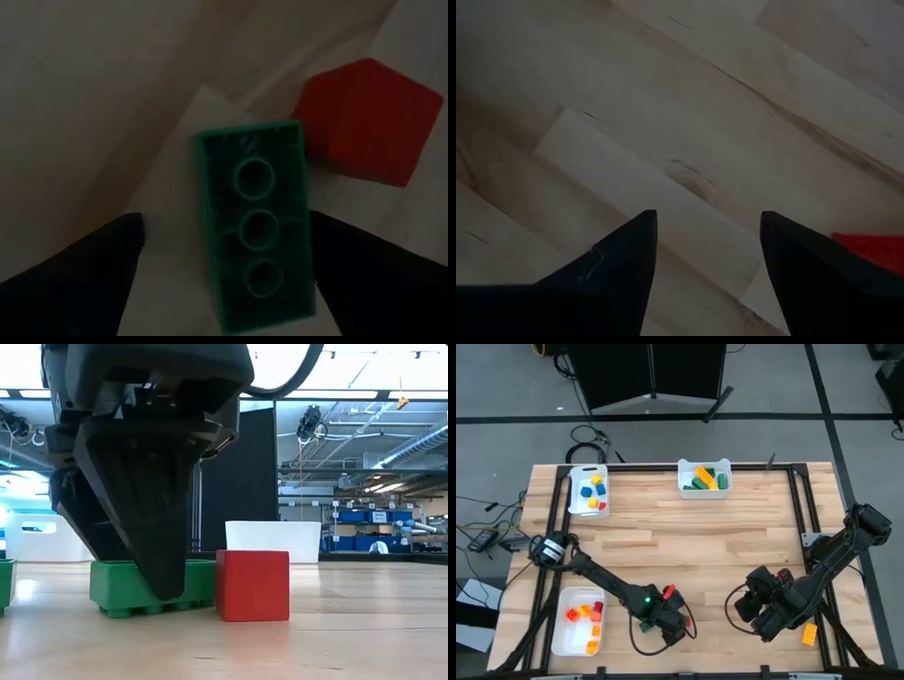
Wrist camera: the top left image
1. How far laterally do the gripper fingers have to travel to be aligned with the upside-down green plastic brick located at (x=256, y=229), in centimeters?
0.8 to the right
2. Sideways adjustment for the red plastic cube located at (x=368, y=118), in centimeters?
3.8 to the right
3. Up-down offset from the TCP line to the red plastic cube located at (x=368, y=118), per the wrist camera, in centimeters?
4.0 up
